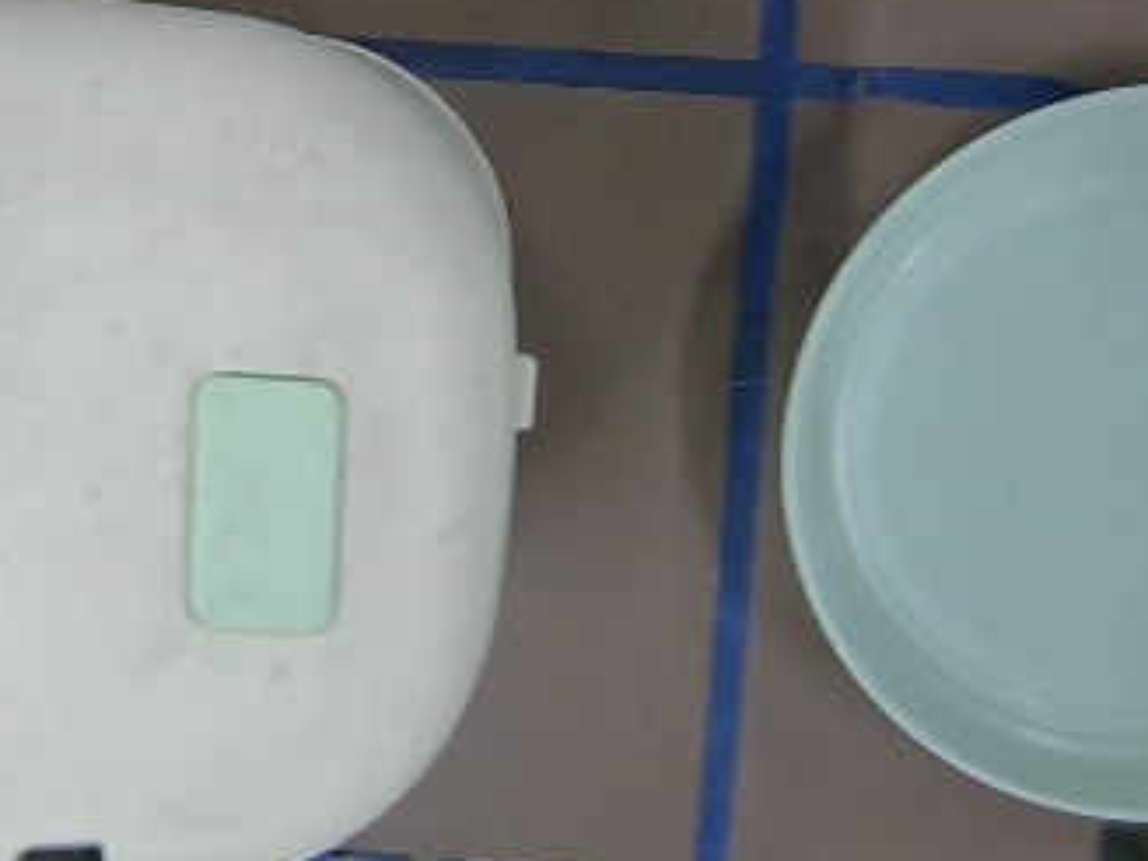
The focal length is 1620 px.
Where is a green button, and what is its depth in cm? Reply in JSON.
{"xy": [267, 432], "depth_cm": 27.4}
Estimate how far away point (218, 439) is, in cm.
27.4
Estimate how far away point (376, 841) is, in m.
0.476
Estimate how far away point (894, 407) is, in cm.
43.6
